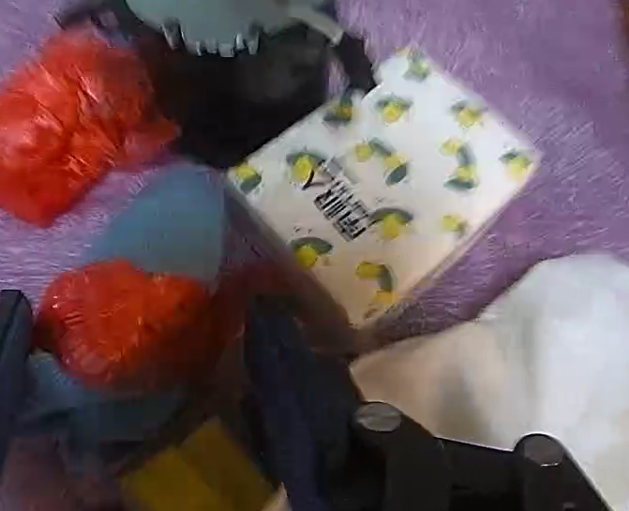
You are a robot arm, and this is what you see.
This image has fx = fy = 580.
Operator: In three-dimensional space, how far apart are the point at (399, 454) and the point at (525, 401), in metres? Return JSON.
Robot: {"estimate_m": 0.058}
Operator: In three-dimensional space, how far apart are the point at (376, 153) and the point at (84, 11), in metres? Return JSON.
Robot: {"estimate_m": 0.115}
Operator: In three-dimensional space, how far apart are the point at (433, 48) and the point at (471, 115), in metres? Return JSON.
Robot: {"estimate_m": 0.052}
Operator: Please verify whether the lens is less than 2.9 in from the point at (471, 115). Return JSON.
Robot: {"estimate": false}
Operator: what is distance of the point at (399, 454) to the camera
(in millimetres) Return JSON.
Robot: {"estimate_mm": 80}
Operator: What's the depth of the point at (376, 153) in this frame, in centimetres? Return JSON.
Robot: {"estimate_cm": 14.7}
